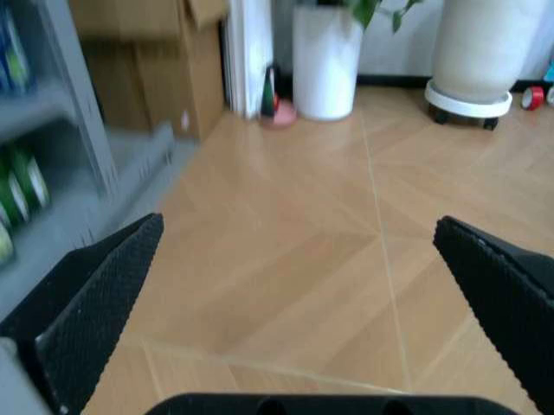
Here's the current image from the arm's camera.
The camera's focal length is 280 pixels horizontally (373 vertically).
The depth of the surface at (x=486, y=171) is 1153 millimetres.
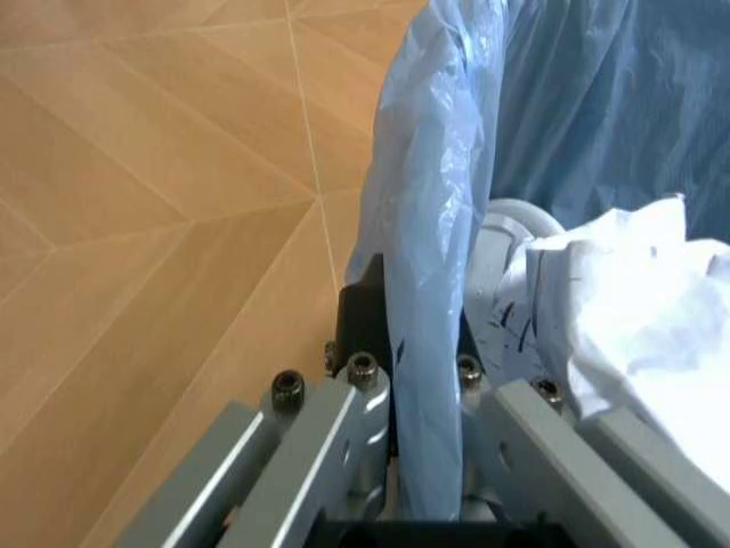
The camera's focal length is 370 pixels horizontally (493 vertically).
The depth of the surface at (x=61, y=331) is 510 millimetres.
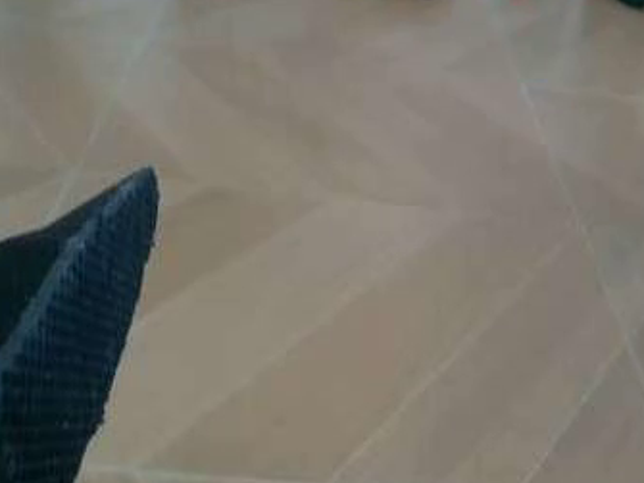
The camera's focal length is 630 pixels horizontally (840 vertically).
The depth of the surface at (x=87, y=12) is 1358 millimetres.
